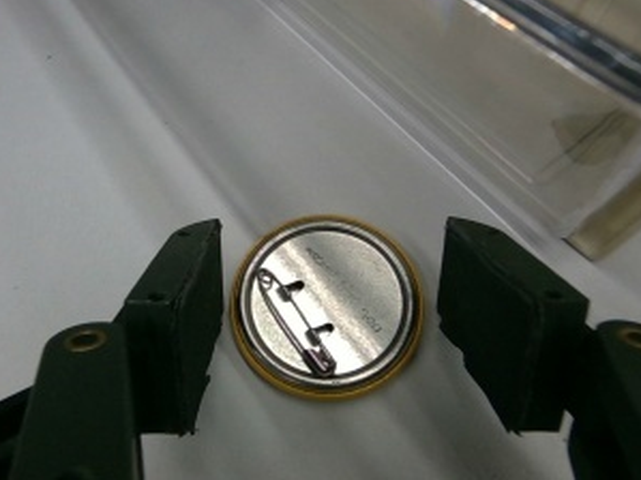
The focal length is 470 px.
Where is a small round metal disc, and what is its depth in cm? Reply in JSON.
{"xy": [326, 309], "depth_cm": 10.5}
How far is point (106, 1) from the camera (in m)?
0.17
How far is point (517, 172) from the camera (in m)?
0.12
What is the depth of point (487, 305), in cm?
7.6
